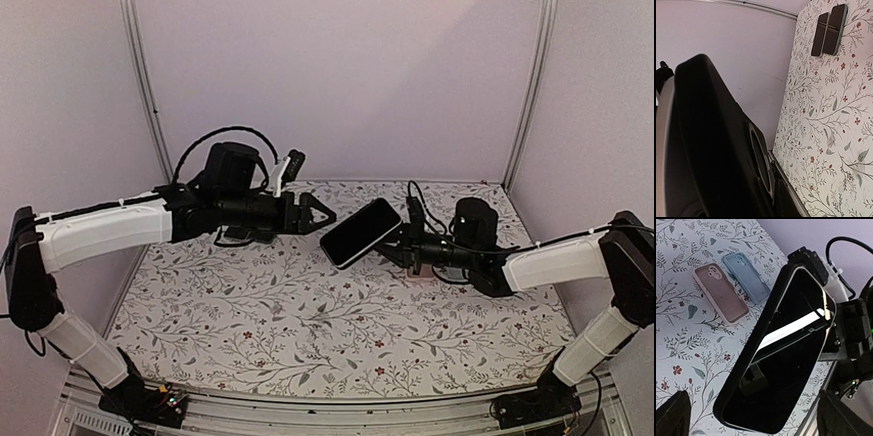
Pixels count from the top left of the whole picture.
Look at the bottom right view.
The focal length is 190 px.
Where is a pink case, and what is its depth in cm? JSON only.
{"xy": [720, 293], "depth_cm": 41.9}
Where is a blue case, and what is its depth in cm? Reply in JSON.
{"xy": [746, 278], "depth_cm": 49.4}
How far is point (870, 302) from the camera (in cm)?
23.8
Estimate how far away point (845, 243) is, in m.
0.574
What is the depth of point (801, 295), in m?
0.164
